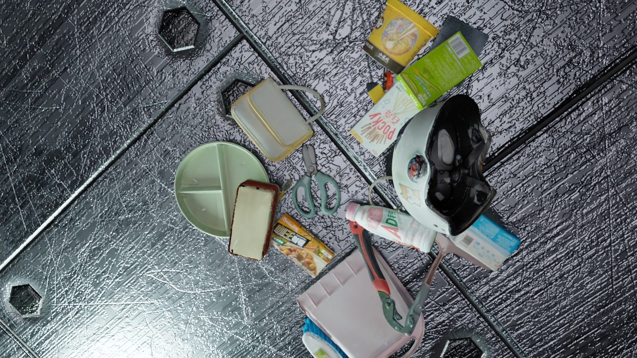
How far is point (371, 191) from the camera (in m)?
1.021
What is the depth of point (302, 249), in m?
1.057
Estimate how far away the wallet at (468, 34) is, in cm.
94.7
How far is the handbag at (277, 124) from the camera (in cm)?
99.5
